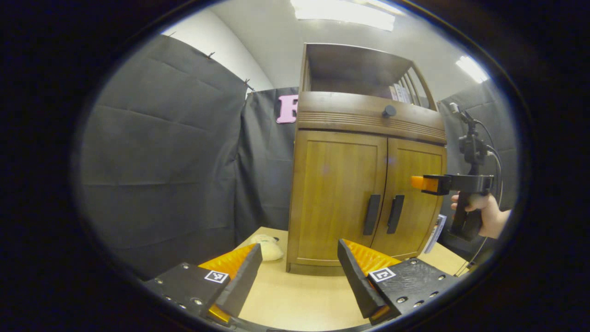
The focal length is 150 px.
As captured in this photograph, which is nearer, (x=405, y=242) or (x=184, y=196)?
(x=405, y=242)

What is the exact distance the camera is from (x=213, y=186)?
0.980 meters

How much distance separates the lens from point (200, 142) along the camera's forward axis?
2.843 ft

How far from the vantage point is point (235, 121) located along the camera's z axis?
1271 mm

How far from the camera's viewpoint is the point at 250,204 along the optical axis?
1226mm

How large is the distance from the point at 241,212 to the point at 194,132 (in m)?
0.861

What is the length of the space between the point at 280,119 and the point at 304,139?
1053 millimetres

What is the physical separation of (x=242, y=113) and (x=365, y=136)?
4.332 feet

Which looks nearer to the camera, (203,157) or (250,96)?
(203,157)

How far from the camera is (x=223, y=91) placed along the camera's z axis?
1.047 meters

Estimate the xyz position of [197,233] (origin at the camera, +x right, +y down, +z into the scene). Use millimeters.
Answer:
(-658, 507, 754)

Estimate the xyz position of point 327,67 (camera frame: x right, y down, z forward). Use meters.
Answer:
(0.228, -0.790, 0.772)

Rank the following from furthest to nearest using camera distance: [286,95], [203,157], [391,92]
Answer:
[286,95], [203,157], [391,92]

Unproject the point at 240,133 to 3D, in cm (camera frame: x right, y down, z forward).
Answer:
(-51.2, -36.7, 129.9)

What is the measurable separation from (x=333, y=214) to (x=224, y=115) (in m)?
1.205

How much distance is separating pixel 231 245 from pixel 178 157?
0.905m

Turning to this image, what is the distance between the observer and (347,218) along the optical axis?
43.8cm

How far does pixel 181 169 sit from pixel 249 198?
2.192 ft

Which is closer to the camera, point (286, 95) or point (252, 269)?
point (252, 269)

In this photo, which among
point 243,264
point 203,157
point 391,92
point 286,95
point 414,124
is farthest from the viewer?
point 286,95

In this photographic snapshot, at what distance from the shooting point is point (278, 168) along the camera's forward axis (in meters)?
1.250

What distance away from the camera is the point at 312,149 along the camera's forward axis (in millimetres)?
450

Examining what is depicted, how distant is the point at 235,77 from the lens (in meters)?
1.186
